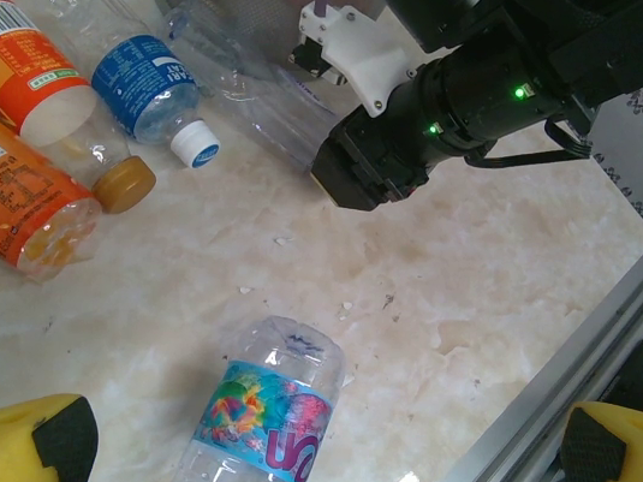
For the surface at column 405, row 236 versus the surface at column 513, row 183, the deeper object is the surface at column 513, row 183.
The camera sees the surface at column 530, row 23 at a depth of 210 mm.
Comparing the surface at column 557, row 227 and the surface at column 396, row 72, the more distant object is the surface at column 557, row 227.
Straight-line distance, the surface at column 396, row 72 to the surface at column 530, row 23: 105 mm.
